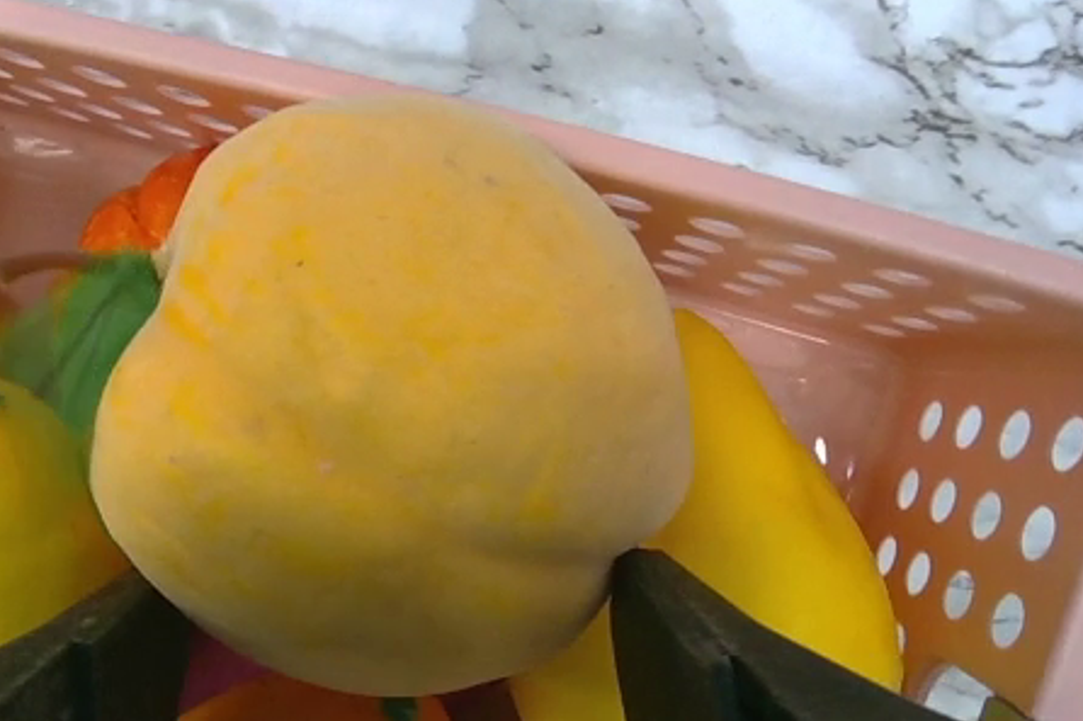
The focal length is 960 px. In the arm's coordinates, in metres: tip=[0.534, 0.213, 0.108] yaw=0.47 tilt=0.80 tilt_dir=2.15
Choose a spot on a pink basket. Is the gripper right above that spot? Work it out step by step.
Pink basket: pixel (1006, 401)
Where the gripper would land: (402, 566)
Gap right in the picture ≈ 0.104 m
Gap up in the picture ≈ 0.024 m
Picture right, in the arm's axes = (cos(yaw), sin(yaw)) = (cos(0.47), sin(0.47)) = (0.892, 0.453)
Picture up, in the arm's axes = (-sin(yaw), cos(yaw)) = (-0.453, 0.892)
Move = gap right · picture right + gap up · picture up = 0.104 · (0.892, 0.453) + 0.024 · (-0.453, 0.892) = (0.082, 0.069) m
New position = tip + move = (0.534, 0.213) + (0.082, 0.069) = (0.616, 0.282) m
Length of the move = √(0.082² + 0.069²) = 0.107 m
Lined up (within 0.02 m)? 0.107 ≥ 0.02, so no
